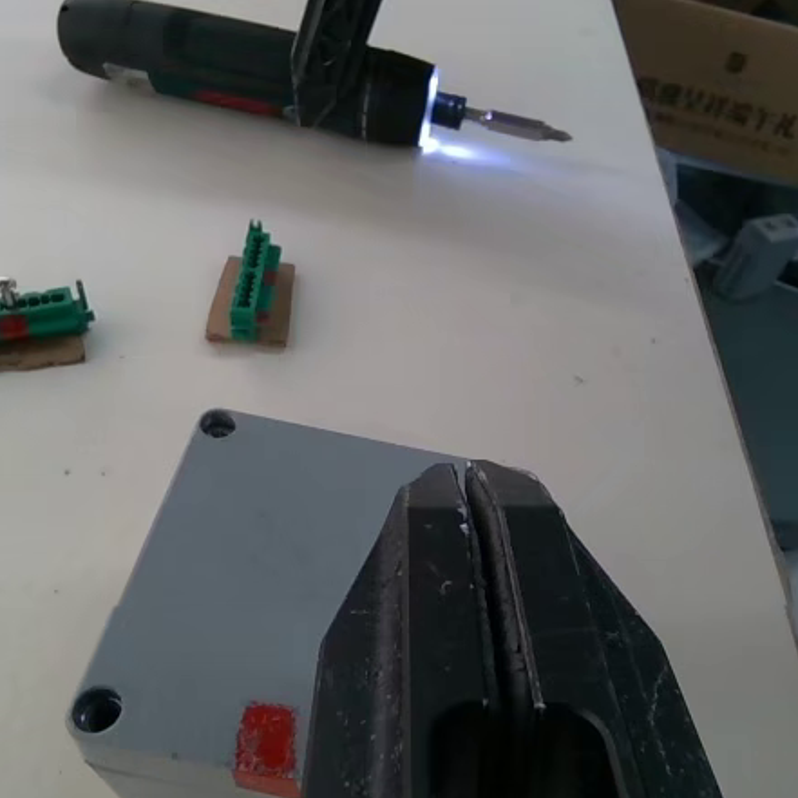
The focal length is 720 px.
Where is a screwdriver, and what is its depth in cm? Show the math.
Pixel: (219, 60)
Endpoints: (59, 27), (570, 137)
Size in pixels = sqrt((570 - 59)^2 + (137 - 27)^2) = 523 px
True size ≈ 24.9 cm
Depth = focal length * true size / size in pixels = 720 * 24.9 / 523 = 34.3 cm
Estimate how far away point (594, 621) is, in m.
0.065
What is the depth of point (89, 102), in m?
0.336
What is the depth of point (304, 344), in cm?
25.7
